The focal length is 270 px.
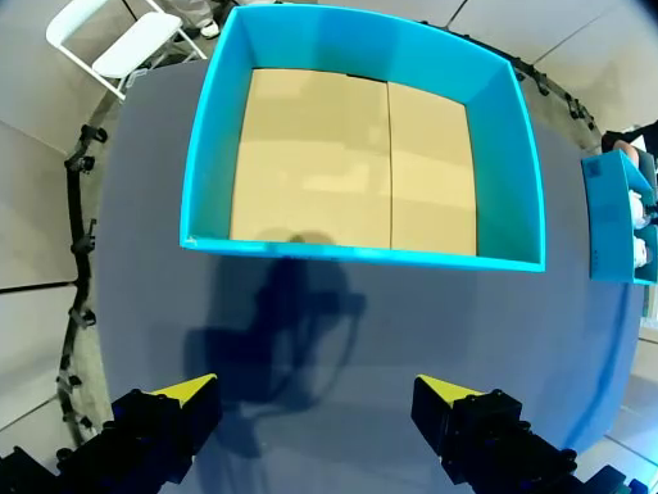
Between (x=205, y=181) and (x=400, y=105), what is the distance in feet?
1.017

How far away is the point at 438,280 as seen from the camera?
36.9cm

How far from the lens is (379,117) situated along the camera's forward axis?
367 millimetres

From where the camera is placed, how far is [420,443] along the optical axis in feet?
1.156

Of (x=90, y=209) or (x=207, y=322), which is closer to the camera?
(x=207, y=322)

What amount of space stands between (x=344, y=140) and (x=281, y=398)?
371mm

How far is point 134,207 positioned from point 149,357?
0.741 ft

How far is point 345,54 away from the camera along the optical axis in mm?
315

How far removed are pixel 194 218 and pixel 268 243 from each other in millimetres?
70

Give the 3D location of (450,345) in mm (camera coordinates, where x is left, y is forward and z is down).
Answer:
(-189, 366, 146)

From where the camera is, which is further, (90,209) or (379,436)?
(90,209)

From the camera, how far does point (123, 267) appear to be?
31.7 centimetres

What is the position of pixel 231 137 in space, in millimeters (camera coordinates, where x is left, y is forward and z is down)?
(117, 301, -137)

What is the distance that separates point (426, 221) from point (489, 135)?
0.574 ft

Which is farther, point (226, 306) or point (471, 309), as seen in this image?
point (471, 309)

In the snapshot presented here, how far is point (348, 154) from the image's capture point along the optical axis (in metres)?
0.358

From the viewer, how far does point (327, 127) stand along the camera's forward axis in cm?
35.7

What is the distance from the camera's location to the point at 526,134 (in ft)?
0.831

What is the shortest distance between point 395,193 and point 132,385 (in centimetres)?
50.0

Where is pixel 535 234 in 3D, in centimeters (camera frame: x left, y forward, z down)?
(-24.0, 24.9, -2.3)

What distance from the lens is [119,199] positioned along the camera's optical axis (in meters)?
0.321
